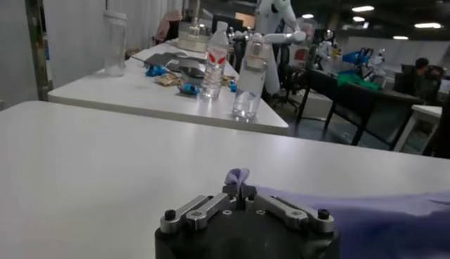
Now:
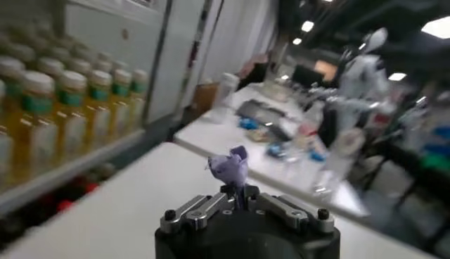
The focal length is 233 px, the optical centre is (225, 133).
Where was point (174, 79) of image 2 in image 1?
[73, 51]
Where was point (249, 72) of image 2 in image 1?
[166, 33]
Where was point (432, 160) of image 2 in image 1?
[344, 77]
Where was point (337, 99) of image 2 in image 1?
[253, 35]
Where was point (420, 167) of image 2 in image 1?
[336, 87]
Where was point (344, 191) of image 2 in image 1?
[266, 112]
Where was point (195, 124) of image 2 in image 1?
[83, 81]
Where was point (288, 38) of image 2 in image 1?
out of view
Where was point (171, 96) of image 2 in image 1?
[75, 71]
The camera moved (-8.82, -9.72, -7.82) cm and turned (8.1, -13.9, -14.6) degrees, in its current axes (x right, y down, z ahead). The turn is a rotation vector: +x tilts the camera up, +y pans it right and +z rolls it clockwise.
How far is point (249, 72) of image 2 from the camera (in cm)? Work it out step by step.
In image 1: (166, 33)
Lens distortion: small
Corrected for the turn = (166, 33) rotated by (-8.1, 13.9, 14.6) degrees = (246, 67)
Shift in y = 67 - 72 = -5 px, too small to triangulate
Depth ≈ 506.5 cm
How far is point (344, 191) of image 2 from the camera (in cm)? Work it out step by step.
In image 1: (266, 112)
Lens distortion: small
Corrected for the turn = (266, 112) rotated by (-8.1, 13.9, 14.6) degrees = (328, 164)
Shift in y = 164 - 191 = -27 px
Pixels from centre = 164 - 133 = 31 px
Depth = (focal length × move down - pixels from centre × move ahead) / shift = (233 × (-9.72) - 31 × (-7.82)) / (-27) = (-2264.76 - (-242.42)) / (-27) = -2022.34 / (-27) = 74.9 cm
